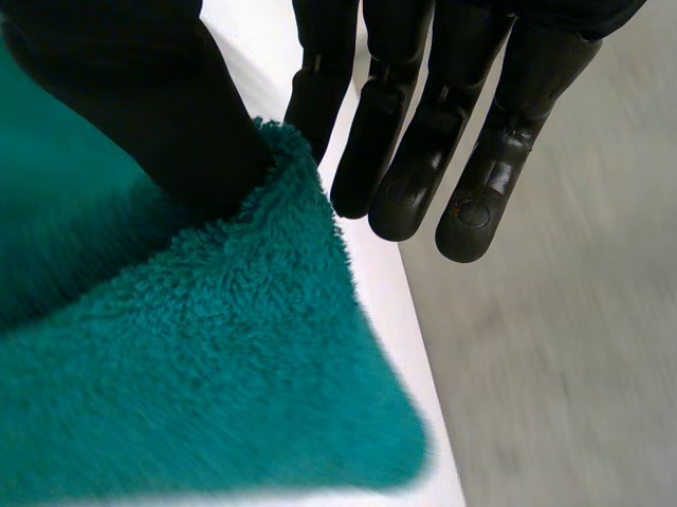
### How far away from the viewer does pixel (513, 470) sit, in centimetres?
53.9

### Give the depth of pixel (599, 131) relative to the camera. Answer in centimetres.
58.5

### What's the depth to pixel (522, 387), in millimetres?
558

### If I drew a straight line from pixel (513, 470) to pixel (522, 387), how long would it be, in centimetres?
10.7

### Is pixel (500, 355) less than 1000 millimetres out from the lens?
Yes

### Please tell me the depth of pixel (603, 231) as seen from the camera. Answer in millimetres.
553

